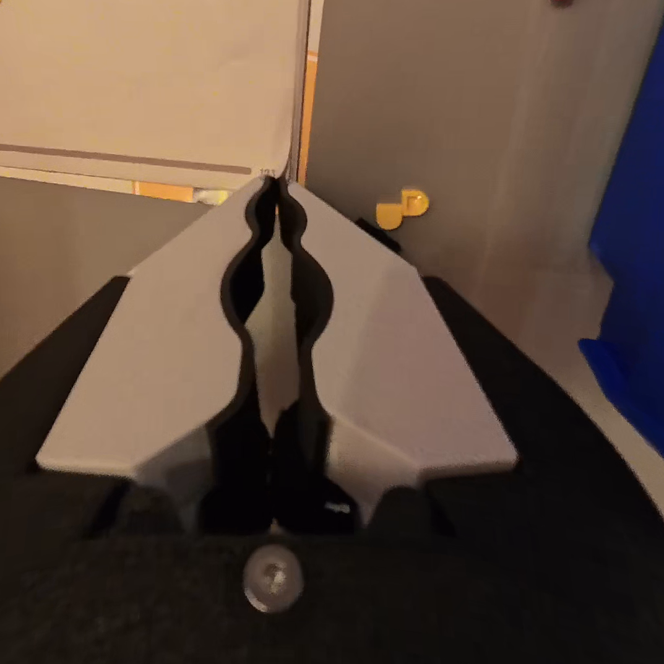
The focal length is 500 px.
The front-to-back separation from pixel column 510, row 483 back to pixel column 435, row 207 is 8.5 cm.
The front-to-back separation from pixel column 441, row 445 back to pixel column 231, row 170 is 7.7 cm.
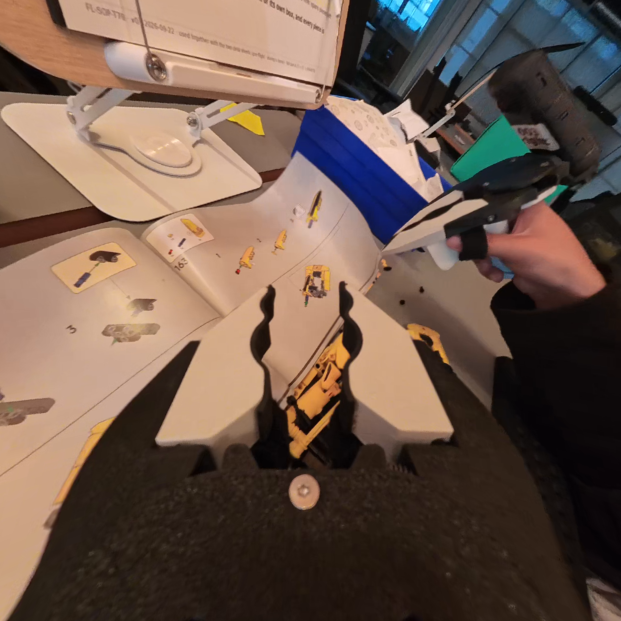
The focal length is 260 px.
The front-to-back separation from pixel column 571, row 124 back to pixel column 168, row 129 is 13.5 cm.
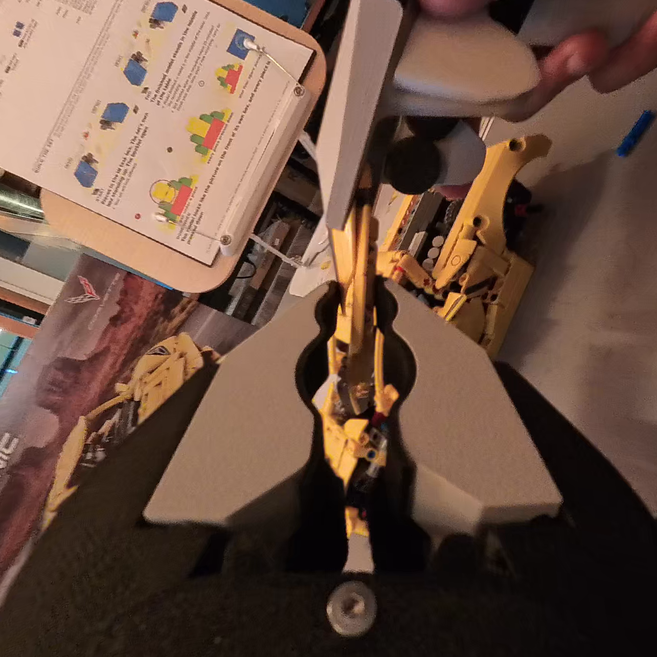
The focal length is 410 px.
The front-to-back separation from pixel column 412, row 2 back to pixel column 162, row 198 is 38.5 cm.
